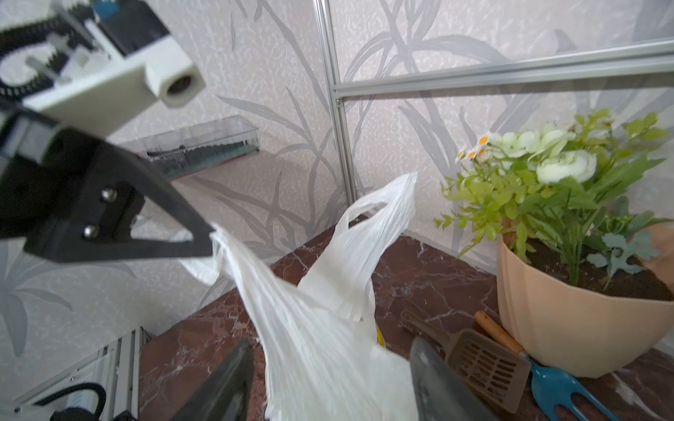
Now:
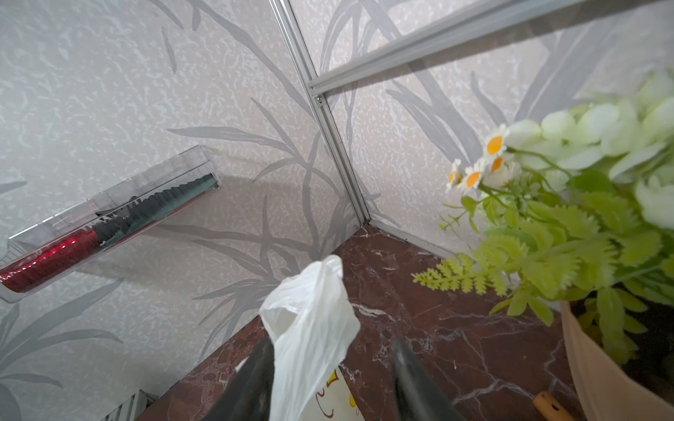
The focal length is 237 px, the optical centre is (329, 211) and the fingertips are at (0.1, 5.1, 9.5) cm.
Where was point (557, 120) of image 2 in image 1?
[509, 136]
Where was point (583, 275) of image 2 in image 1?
[513, 197]
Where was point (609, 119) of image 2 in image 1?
[530, 138]
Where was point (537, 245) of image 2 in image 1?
[497, 187]
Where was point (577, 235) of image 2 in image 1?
[513, 185]
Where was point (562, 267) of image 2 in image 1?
[506, 195]
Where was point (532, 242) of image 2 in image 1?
[494, 186]
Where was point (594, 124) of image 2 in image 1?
[524, 139]
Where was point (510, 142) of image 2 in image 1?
[490, 140]
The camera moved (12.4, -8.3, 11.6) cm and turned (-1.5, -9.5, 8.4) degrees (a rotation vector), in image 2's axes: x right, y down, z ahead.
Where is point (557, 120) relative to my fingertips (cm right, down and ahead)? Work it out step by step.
In image 1: (509, 136)
Lens distortion: small
With the camera's turn undone = (509, 136) rotated by (1.5, 9.5, -8.4) degrees = (566, 84)
Parallax in y = 84 - 120 = -36 px
Pixels from centre = 84 - 211 = -127 px
Depth = (focal length * move down - pixels from centre * move ahead) / parallax = (237 * (-8.3) - (-127) * 11.6) / (-36) = (-1967.1 - (-1473.2)) / (-36) = -493.9 / (-36) = 13.7 cm
Right of the camera ≈ 13.2 cm
Down from the camera ≈ -4.9 cm
Offset = (right, down, depth) - fingertips = (13.2, -4.9, 13.7) - (0.1, 5.1, 9.5) = (13.1, -10.0, 4.2) cm
Is that point where the fingertips would close? no
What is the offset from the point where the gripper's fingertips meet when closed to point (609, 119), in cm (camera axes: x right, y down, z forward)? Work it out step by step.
In image 1: (530, 138)
Lens distortion: small, but non-square pixels can throw off triangulation
Estimated depth ≈ 12.7 cm
Right of the camera ≈ 15.1 cm
Down from the camera ≈ -4.6 cm
Offset = (right, down, depth) - fingertips = (15.1, -4.6, 12.7) - (0.1, 5.1, 9.5) = (15.0, -9.7, 3.2) cm
Is that point where the fingertips would close? no
